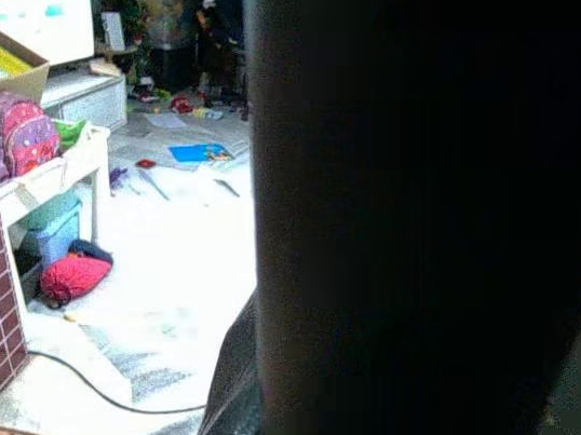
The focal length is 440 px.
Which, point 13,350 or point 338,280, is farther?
point 13,350

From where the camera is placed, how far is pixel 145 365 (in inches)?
41.49

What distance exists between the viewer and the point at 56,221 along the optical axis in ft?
4.028

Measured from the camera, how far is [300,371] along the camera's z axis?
0.069m

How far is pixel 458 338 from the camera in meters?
0.062

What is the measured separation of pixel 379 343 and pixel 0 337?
1.064 meters

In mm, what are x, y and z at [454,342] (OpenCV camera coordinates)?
(23, 18, 62)

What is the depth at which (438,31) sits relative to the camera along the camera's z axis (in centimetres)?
5.1

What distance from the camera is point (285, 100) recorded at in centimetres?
5.6

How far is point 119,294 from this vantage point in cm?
125.4

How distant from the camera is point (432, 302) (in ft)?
0.199

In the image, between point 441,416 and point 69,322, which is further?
point 69,322

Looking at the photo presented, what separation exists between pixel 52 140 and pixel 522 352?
1.171 m

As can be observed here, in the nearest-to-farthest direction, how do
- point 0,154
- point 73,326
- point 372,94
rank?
point 372,94 → point 0,154 → point 73,326

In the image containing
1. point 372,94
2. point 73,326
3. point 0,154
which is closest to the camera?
point 372,94

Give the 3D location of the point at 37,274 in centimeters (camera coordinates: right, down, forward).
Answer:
(-67.2, 15.2, 117.4)

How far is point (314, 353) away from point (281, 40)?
0.148ft

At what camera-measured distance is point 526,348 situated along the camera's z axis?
62mm

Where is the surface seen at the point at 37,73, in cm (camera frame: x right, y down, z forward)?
(-64.6, -36.7, 112.6)

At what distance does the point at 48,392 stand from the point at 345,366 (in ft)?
3.622

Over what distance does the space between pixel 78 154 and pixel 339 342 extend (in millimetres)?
1215
